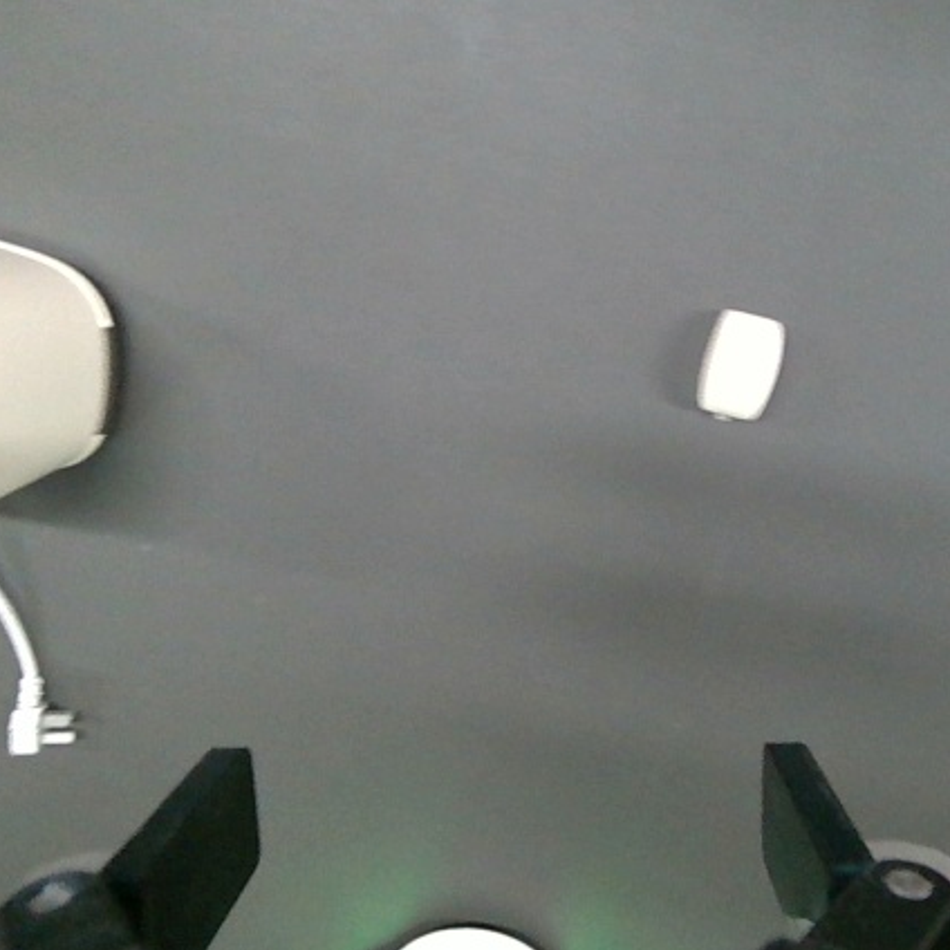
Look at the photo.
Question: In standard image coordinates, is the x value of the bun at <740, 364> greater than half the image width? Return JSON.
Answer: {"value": "yes"}

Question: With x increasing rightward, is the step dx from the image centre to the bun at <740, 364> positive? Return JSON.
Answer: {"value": "yes"}

